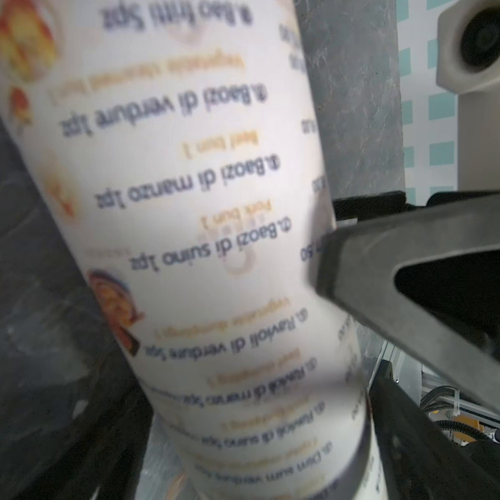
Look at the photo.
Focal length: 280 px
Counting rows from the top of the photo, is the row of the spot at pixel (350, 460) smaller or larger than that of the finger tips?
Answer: larger
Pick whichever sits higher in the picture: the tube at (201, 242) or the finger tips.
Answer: the tube at (201, 242)
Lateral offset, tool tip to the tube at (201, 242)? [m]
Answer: left 0.011 m
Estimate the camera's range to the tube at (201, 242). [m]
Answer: 0.054 m
